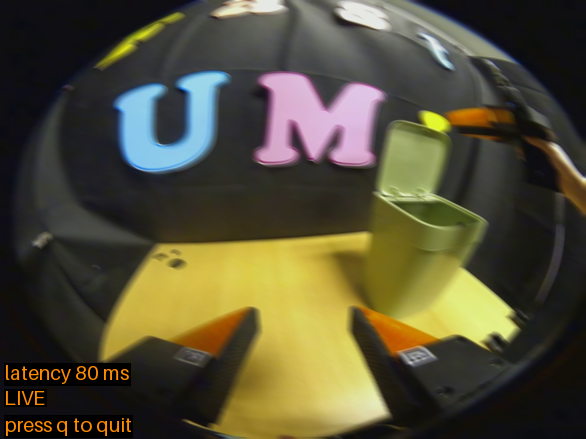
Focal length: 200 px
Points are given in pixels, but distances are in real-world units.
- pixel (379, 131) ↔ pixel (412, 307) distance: 54.6 cm
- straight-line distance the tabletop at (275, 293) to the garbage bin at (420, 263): 35.0 cm
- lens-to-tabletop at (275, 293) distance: 46.5 cm
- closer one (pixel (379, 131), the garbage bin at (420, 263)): the garbage bin at (420, 263)
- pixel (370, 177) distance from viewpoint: 56.7 cm
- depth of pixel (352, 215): 65.8 cm
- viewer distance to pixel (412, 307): 34.3 cm
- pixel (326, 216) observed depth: 64.2 cm
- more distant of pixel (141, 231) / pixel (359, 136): pixel (141, 231)
